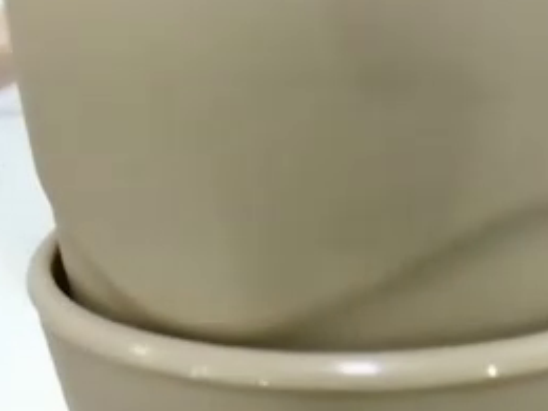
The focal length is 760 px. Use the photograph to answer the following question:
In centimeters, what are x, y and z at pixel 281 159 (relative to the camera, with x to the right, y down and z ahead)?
(0.1, -0.4, 5.9)

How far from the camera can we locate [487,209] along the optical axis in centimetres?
6.0

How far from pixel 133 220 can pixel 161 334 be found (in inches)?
0.44

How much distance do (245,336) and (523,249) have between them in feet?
0.08

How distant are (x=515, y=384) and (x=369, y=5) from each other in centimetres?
3.2

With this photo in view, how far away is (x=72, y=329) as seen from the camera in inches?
2.75

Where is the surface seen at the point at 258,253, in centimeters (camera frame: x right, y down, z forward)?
(-0.1, 0.4, 6.2)

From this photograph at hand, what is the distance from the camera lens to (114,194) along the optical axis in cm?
6.6

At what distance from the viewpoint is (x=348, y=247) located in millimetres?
61

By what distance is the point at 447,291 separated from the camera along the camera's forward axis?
0.06 meters

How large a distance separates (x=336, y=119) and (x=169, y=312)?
0.02 m

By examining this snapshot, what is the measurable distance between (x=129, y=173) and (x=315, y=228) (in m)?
0.02

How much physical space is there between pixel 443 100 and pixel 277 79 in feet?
0.04

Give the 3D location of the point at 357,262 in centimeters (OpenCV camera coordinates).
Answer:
(0.7, 0.5, 6.1)

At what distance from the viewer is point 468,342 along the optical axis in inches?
2.49

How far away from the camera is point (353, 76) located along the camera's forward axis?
5.6cm

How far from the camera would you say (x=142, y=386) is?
0.217 feet

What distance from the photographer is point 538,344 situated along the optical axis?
0.198ft
